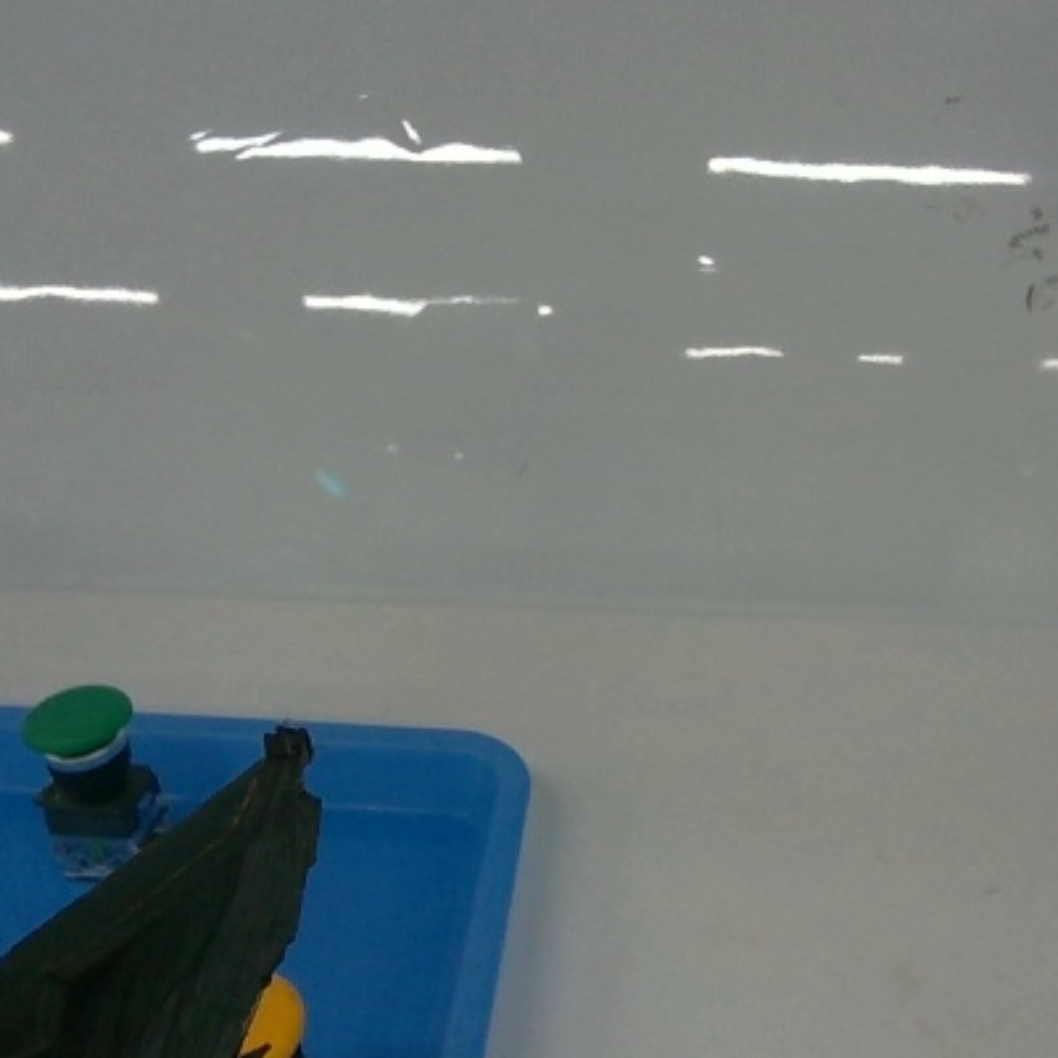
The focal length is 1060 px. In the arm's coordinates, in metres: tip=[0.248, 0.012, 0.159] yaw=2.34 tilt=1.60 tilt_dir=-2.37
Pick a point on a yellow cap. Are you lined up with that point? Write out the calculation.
Yellow cap: pixel (273, 1040)
Spot straight below the gripper: below the image
Offset right in the image ~ -0.109 m
Offset up in the image ~ 0.106 m
Image right, in the arm's axes = (cos(yaw), sin(yaw)) = (cos(2.34), sin(2.34)) = (-0.696, 0.718)
Image up, in the arm's axes = (-sin(yaw), cos(yaw)) = (-0.718, -0.696)
Move = offset right * image right + offset up * image up = -0.109 * (-0.696, 0.718) + 0.106 * (-0.718, -0.696) = (0.000, -0.152) m
New position = tip + move = (0.248, 0.012) + (0.000, -0.152) = (0.248, -0.140) m
Distance to move = sqrt(0.000**2 + (-0.152)**2) = 0.152 m
Lined up (within 0.02 m)? 0.152 >= 0.02, so no
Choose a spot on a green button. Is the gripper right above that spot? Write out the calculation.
Green button: pixel (72, 724)
Spot straight below the gripper: below the image
Offset right in the image ~ -0.225 m
Offset up in the image ~ 0.235 m
Image right, in the arm's axes = (cos(yaw), sin(yaw)) = (cos(2.34), sin(2.34)) = (-0.696, 0.718)
Image up, in the arm's axes = (-sin(yaw), cos(yaw)) = (-0.718, -0.696)
Move = offset right * image right + offset up * image up = -0.225 * (-0.696, 0.718) + 0.235 * (-0.718, -0.696) = (-0.012, -0.325) m
New position = tip + move = (0.248, 0.012) + (-0.012, -0.325) = (0.236, -0.313) m
Distance to move = sqrt((-0.012)**2 + (-0.325)**2) = 0.325 m
Lined up (within 0.02 m)? 0.325 >= 0.02, so no
